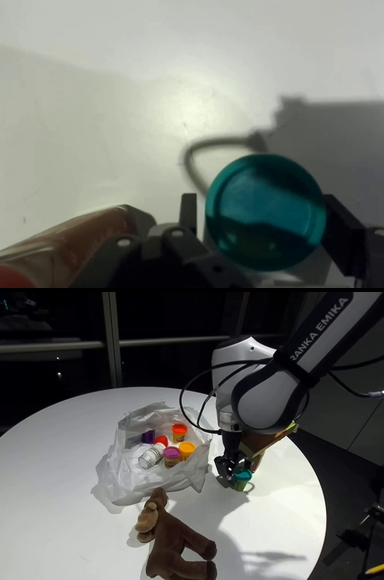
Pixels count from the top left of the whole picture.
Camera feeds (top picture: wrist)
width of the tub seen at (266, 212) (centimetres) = 5.1
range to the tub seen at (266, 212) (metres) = 0.143
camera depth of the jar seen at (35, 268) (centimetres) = 13.1
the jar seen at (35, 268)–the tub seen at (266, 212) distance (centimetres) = 9.5
